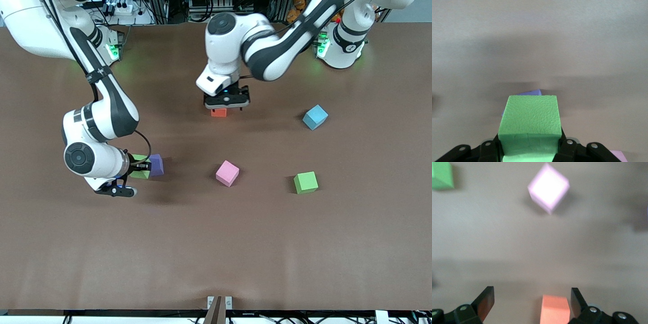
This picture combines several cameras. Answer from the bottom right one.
the orange block at (555, 308) offset from fingertips	right: 1.6 inches, down: 3.1 inches and forward: 3.8 inches
finger alignment to the pink block at (548, 187)	right: 1.0 inches and up: 6.6 inches
the pink block at (548, 187) forward separation from the fingertips along the approach axis	4.4 inches
